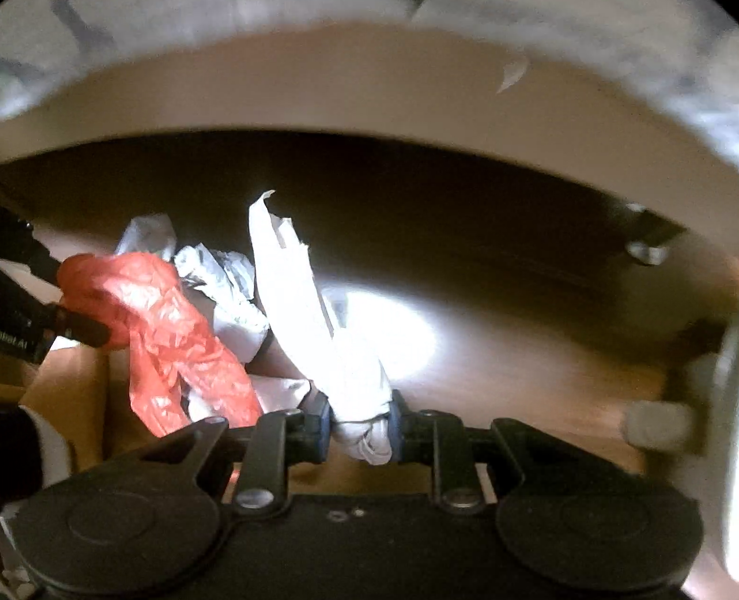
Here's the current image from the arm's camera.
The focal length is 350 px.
From the look of it, the point at (656, 332) is 291 mm from the camera.
For the point at (513, 283) versus the long white paper wad at (311, 315), closer to the camera is the long white paper wad at (311, 315).
A straight line from the long white paper wad at (311, 315) to the point at (560, 204) would be 316 mm long.
Straight-line distance, the point at (513, 283) to the point at (309, 211): 218 mm.
The point at (66, 289) is at a depth of 161 mm.
From where the picture was taken, the point at (83, 184) is about 406 mm away.
